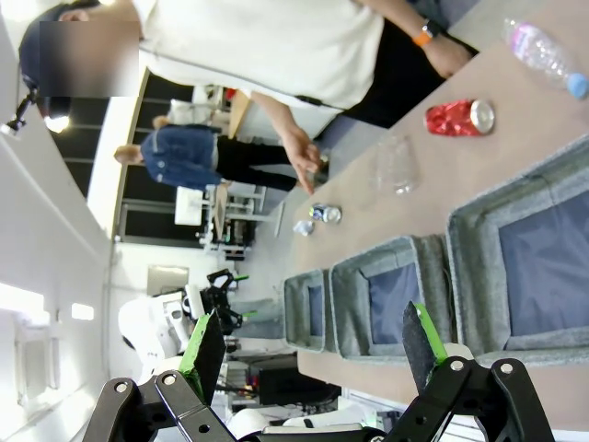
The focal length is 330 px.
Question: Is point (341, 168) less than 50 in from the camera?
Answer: no

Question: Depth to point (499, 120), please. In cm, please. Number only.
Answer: 44.0

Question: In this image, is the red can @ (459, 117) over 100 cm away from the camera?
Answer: no

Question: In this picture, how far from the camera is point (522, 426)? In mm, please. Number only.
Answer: 62

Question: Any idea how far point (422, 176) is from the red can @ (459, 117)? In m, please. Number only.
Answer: 0.163

